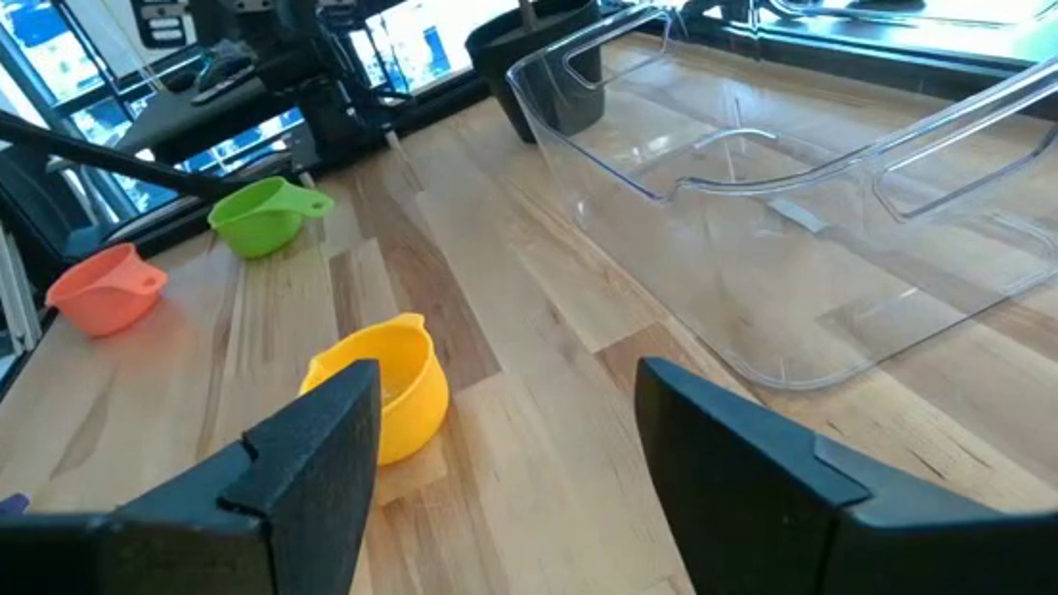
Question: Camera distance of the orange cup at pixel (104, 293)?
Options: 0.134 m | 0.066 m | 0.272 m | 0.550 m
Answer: 0.550 m

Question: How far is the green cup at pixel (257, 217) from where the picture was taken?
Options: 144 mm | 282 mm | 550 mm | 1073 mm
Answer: 550 mm

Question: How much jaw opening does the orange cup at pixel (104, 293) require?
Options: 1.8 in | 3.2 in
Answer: 3.2 in

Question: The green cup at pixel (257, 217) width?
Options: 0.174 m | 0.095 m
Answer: 0.095 m

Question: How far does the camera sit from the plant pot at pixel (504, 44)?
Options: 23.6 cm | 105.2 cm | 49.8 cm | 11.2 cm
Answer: 49.8 cm

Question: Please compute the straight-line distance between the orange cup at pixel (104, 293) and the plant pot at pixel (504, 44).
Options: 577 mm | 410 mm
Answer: 410 mm

